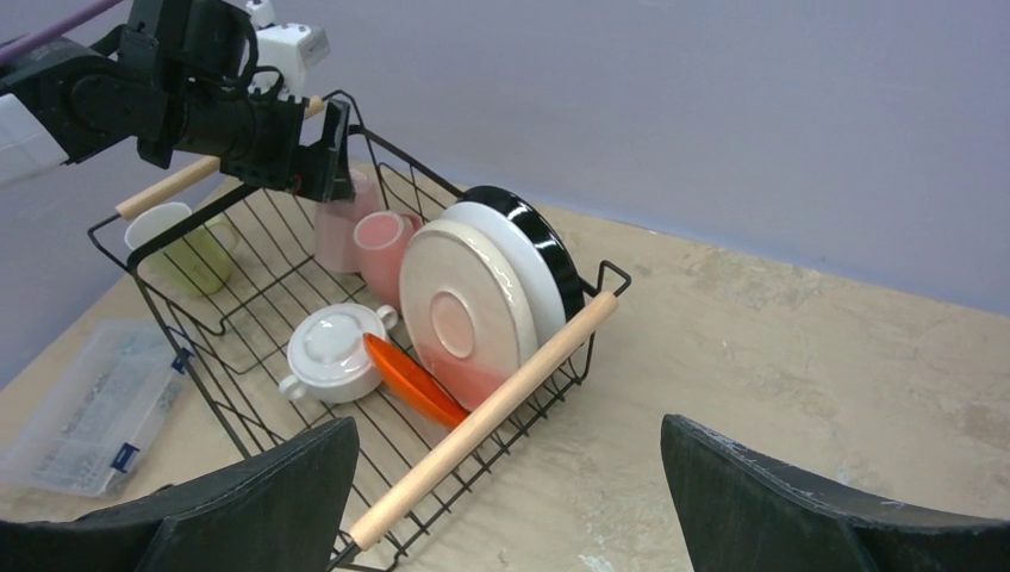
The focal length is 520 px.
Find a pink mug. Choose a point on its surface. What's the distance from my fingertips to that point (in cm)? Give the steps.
Where the fingertips would meet: at (506, 421), depth ≈ 14.6 cm
Pink mug: at (384, 231), depth ≈ 57.5 cm
Ahead = object depth - fingertip depth = 57.5 - 14.6 = 42.9 cm
Right of the fingertips ≈ -14.2 cm
Down from the fingertips ≈ -10.4 cm
Distance = √(ahead² + right² + down²) = √(42.9² + (-14.2)² + (-10.4)²) = 46.4 cm
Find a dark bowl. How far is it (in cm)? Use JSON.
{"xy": [488, 196], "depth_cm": 50.1}
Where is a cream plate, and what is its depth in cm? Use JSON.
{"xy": [468, 316], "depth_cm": 50.1}
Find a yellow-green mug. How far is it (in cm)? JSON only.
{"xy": [191, 262], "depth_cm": 64.6}
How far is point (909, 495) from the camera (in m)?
0.478
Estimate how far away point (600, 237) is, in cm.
70.6
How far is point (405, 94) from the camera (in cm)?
73.5
